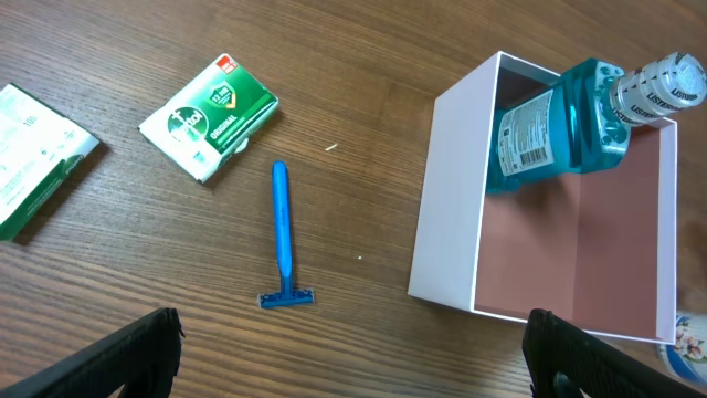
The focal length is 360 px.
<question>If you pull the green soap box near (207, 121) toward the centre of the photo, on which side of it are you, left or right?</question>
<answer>right</answer>
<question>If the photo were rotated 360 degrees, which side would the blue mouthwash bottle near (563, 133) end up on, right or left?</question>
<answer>right</answer>
